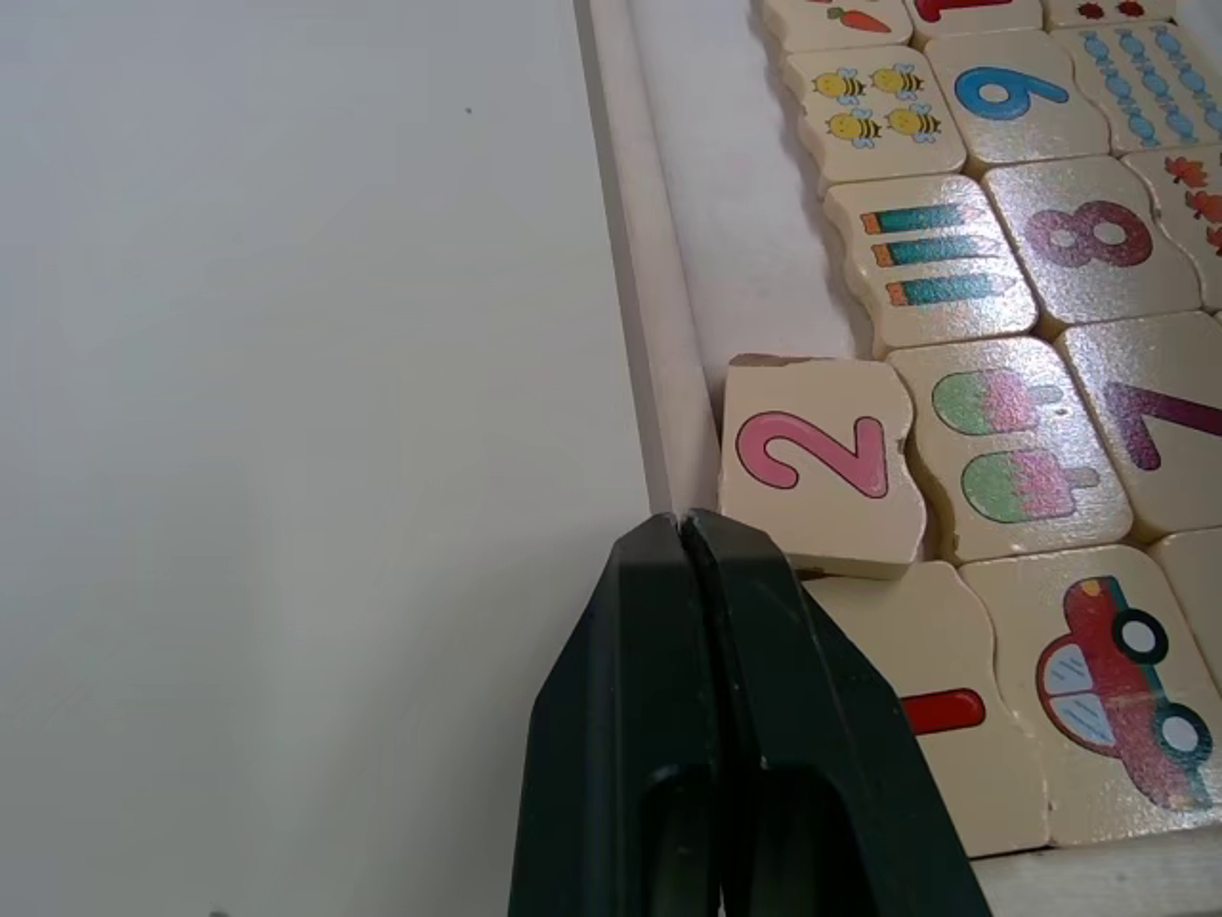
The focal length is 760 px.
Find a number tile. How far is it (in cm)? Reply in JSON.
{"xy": [816, 476], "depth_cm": 11.0}
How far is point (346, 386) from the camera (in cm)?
12.2
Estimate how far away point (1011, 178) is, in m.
0.14
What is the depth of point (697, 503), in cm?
11.1
